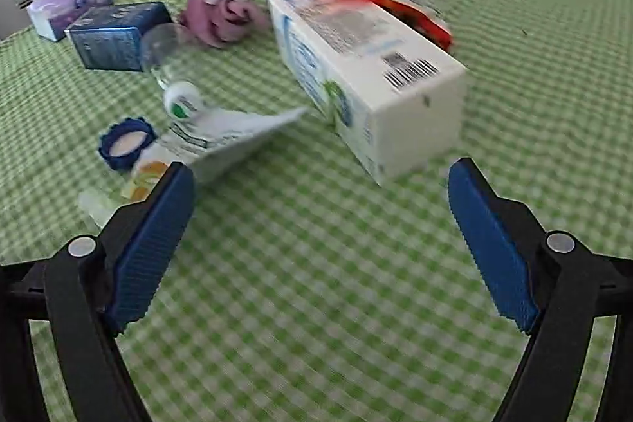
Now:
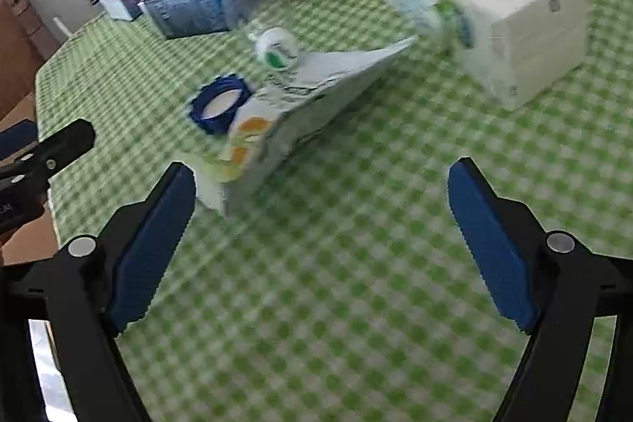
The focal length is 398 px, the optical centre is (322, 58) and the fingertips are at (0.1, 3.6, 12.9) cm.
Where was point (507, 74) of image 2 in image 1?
[375, 156]
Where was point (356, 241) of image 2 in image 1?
[232, 282]
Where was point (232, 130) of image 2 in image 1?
[135, 169]
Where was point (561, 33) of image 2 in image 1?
[433, 124]
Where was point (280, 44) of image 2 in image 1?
[185, 97]
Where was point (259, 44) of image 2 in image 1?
[167, 93]
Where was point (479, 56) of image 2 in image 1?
[355, 135]
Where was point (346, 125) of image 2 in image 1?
[233, 180]
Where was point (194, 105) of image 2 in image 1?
[103, 140]
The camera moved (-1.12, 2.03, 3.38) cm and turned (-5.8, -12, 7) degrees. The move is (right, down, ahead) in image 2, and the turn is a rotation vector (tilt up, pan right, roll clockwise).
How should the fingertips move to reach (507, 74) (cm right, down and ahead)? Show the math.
Same point in image 1: (375, 156)
Lens distortion: too large to triangulate
Depth by eye ≈ 20.2 cm
Right of the camera ≈ 10.2 cm
Down from the camera ≈ 0.9 cm
Offset = (right, down, depth) - fingertips = (10.2, 0.9, 20.2) - (0.1, 3.6, 12.9) = (10.1, -2.7, 7.3) cm
Between the fingers? no
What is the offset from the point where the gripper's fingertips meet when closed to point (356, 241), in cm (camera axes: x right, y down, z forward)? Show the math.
Same point in image 1: (232, 282)
Lens distortion: too large to triangulate
Depth by eye ≈ 19.6 cm
Right of the camera ≈ 1.8 cm
Down from the camera ≈ 9.8 cm
Offset = (right, down, depth) - fingertips = (1.8, 9.8, 19.6) - (0.1, 3.6, 12.9) = (1.7, 6.2, 6.7) cm
Between the fingers? no
